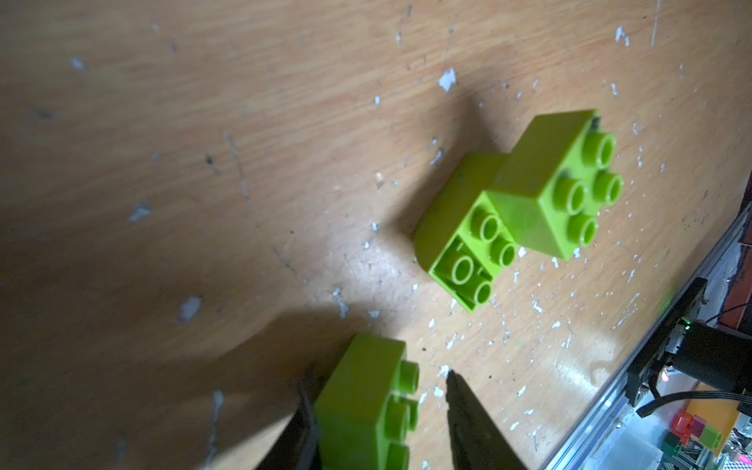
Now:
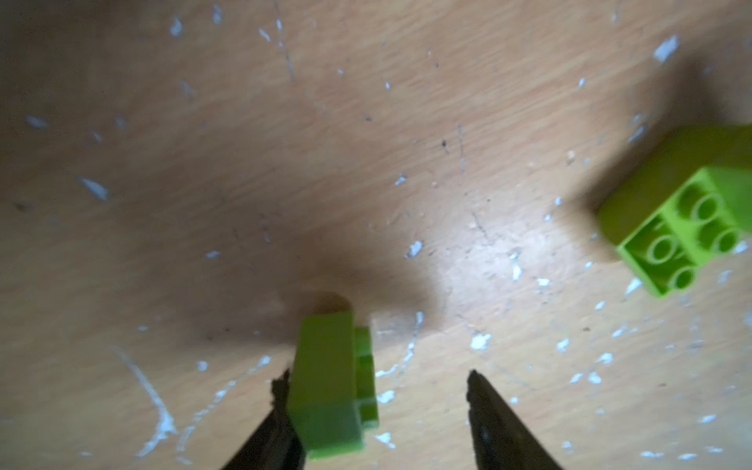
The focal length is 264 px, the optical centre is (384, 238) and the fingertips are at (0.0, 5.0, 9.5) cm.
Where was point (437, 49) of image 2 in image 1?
[169, 25]
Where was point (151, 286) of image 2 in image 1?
out of view
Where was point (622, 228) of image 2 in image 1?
[431, 252]
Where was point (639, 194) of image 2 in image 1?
[443, 217]
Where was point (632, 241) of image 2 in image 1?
[439, 264]
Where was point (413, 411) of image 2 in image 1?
out of view
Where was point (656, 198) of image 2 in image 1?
[454, 221]
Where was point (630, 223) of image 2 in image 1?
[437, 246]
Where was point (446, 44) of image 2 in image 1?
[183, 21]
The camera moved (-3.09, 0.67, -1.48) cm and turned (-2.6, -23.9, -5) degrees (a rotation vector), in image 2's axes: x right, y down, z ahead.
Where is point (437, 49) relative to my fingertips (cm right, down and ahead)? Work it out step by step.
Match in image 1: (169, 25)
Lens distortion: small
Corrected for the turn = (169, 25) rotated by (2.6, 23.9, 5) degrees = (323, 37)
Disparity in x = 323 - 437 = -114 px
Pixels from centre = 323 - 384 = -61 px
Depth = (focal length * move right - pixels from centre * move ahead) / disparity = (264 * (-3.09) - (-61) * (-1.48)) / (-114) = (-815.76 - 90.28) / (-114) = -906.04 / (-114) = 7.9 cm
Right of the camera ≈ 1.6 cm
Down from the camera ≈ -5.3 cm
Offset = (right, down, depth) - fingertips = (1.6, -5.3, 7.9) - (0.0, 5.0, 9.5) = (1.6, -10.3, -1.6) cm
Between the fingers? no
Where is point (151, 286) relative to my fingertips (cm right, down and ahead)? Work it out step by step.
Match in image 1: out of view, so can't triangulate
Depth ≈ 9.5 cm
Right of the camera ≈ -8.5 cm
Down from the camera ≈ 1.6 cm
Offset = (right, down, depth) - fingertips = (-8.5, 1.6, 9.5) - (0.0, 5.0, 9.5) = (-8.5, -3.4, 0.0) cm
Between the fingers? no
